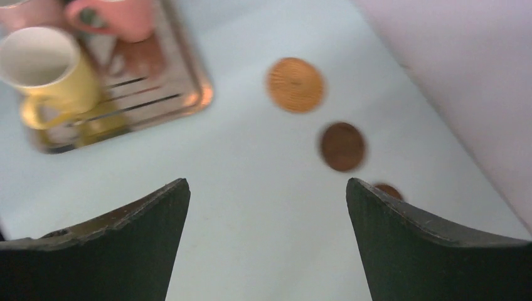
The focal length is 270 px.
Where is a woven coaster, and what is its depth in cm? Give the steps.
Pixel: (296, 84)
Edge pixels: (267, 85), (324, 85)
Apparent span = 324 - 267 = 57 px
True span ≈ 10.6 cm
Depth = focal length · true span / apparent span = 270 · 10.6 / 57 = 50.2 cm
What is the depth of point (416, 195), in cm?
47.9
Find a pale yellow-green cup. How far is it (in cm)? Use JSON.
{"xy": [45, 67], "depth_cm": 35.4}
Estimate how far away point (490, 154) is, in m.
0.503
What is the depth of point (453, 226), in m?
0.081
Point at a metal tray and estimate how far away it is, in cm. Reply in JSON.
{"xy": [157, 87], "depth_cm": 43.3}
